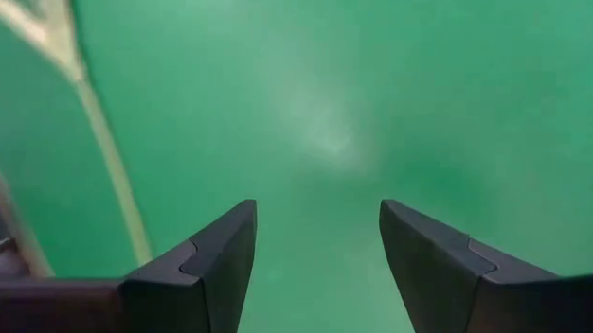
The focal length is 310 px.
Prompt: Distance of the spot at (271, 126) from the lens (mm)? Return JSON.
Response: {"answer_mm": 194}

Prompt: Distance between the spot at (271, 126) and the spot at (304, 85) please
Measure in mm. Return JSON.
Response: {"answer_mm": 32}

Prompt: In terms of distance to the camera, which is greater: the spot at (305, 162) or the spot at (76, 84)? Return JSON.
Response: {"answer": "spot at (76, 84)"}

Prompt: What is the direct line distance between the spot at (76, 84) and the spot at (273, 181) (mm)? Return JSON.
Response: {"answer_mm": 176}

Prompt: What's the camera depth reading for the spot at (231, 43) (mm)? Return JSON.
Response: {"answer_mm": 199}

